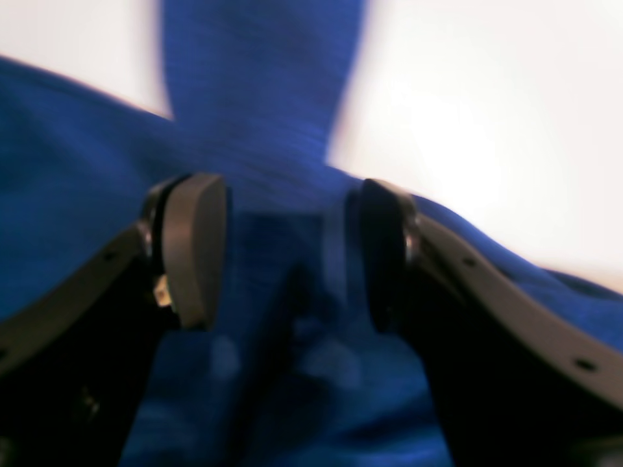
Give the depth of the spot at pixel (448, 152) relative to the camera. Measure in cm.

14.5 centimetres

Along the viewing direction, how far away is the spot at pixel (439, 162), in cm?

14.5 centimetres

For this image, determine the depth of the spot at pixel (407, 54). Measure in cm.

14.6 centimetres

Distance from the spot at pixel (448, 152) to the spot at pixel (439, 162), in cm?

0.5 centimetres

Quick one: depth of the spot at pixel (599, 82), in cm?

13.7 centimetres

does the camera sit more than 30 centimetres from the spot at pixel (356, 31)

No

